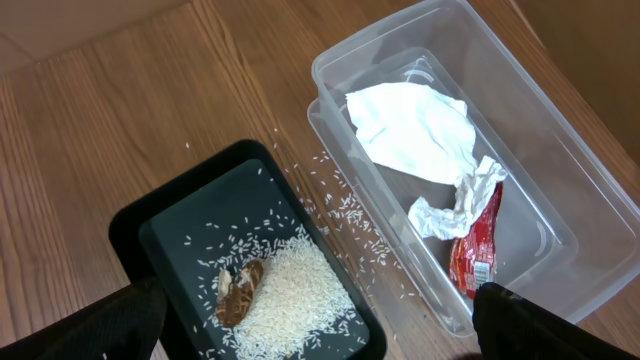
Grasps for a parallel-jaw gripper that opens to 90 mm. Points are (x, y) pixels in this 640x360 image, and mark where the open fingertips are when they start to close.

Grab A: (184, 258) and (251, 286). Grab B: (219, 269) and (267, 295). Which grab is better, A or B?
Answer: B

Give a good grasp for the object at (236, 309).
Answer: [[232, 332], [255, 254]]

